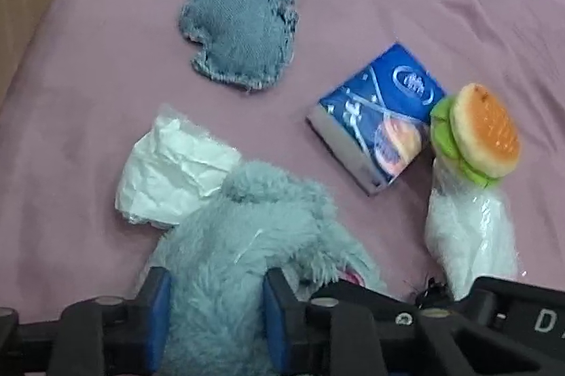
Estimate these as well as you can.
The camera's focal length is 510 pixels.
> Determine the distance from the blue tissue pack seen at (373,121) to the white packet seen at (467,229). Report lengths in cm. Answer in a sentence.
The real-world distance between the blue tissue pack seen at (373,121) and the white packet seen at (467,229) is approximately 6.9 centimeters.
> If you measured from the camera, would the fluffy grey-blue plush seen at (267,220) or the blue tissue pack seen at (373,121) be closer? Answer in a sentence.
Comparing the fluffy grey-blue plush seen at (267,220) with the blue tissue pack seen at (373,121), the nearer to the camera is the fluffy grey-blue plush.
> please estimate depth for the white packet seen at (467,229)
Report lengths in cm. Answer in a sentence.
From where the picture was taken, the white packet seen at (467,229) is about 21.2 centimeters away.
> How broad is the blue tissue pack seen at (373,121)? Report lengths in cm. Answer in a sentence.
Measured across, the blue tissue pack seen at (373,121) comes to 5.0 centimeters.
